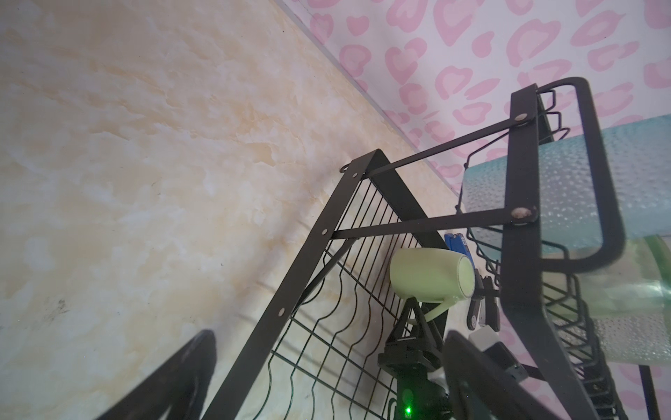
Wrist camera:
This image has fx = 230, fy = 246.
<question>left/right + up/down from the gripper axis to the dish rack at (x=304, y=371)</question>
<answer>2.5 cm to the left / 20.5 cm down.</answer>
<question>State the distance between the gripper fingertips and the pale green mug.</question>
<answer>Approx. 30.0 cm.</answer>
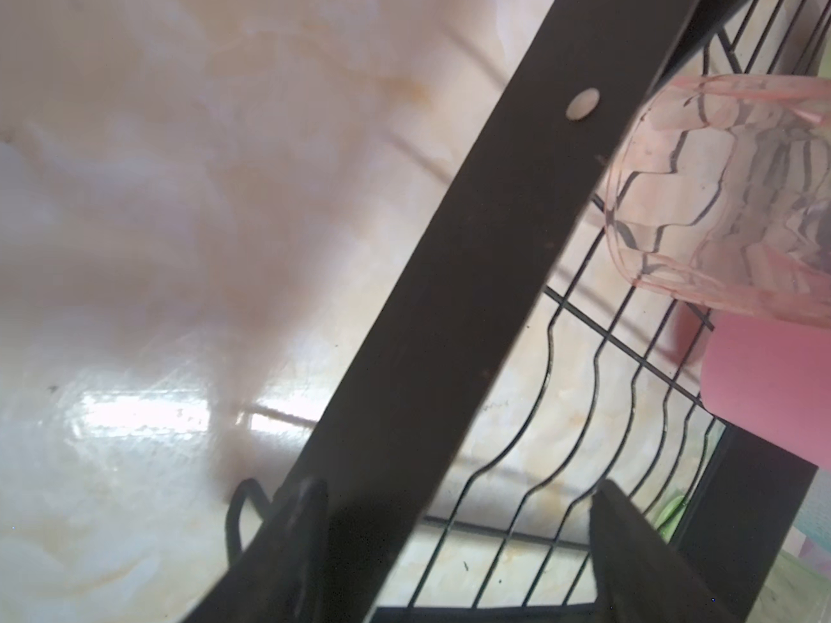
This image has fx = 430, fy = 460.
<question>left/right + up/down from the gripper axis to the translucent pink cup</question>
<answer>9.8 cm to the right / 5.0 cm up.</answer>
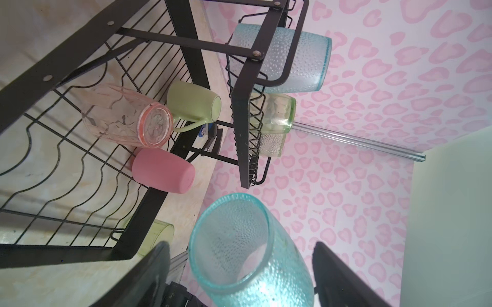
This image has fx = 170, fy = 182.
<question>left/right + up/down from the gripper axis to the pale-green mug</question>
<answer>9.4 cm to the left / 1.0 cm up.</answer>
